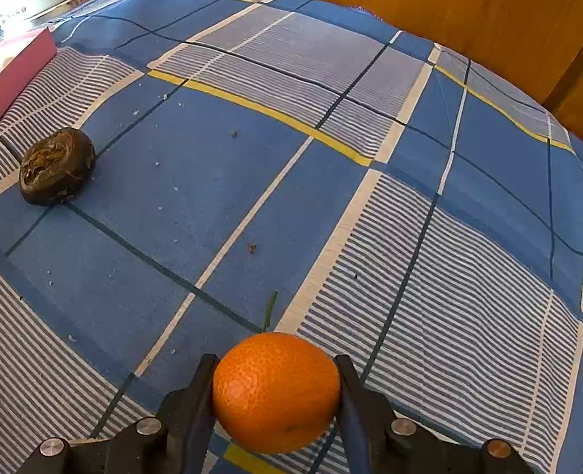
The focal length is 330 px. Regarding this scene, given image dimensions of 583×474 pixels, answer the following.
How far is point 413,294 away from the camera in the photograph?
14.4 centimetres

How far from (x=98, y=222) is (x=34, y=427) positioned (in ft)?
0.33

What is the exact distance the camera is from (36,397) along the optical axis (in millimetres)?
96

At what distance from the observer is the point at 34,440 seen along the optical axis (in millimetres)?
86

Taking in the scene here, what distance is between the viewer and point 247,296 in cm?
13.4

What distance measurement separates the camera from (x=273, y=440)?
0.09 meters

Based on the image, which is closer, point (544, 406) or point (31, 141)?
point (544, 406)

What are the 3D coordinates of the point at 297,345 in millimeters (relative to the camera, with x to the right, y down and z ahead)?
(2, 34, 100)

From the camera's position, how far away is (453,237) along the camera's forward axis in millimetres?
163

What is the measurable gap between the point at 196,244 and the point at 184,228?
0.034ft

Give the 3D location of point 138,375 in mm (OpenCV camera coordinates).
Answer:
(-59, 53, 111)

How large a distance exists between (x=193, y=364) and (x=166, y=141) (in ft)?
0.39

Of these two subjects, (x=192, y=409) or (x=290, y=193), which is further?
(x=290, y=193)

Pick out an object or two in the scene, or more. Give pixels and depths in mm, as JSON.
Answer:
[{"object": "small orange", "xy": [277, 392], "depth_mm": 88}]

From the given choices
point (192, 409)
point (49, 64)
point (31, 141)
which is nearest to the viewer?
point (192, 409)

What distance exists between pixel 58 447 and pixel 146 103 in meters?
0.19

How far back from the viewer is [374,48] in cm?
24.8

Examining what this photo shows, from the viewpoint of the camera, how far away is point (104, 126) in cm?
17.1
